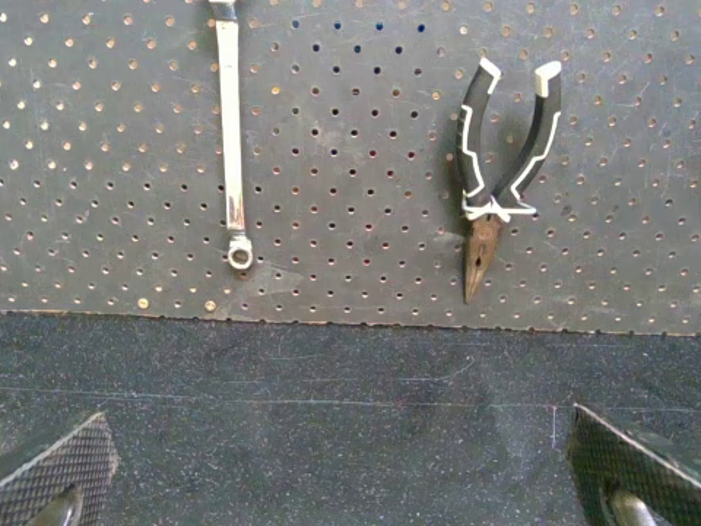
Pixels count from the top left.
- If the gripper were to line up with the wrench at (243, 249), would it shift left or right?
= left
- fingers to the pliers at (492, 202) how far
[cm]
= 24.0
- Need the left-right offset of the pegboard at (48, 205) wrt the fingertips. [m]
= left 0.217
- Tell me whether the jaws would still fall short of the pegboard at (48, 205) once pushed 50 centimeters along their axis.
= no
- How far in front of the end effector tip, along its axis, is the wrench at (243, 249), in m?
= 0.237
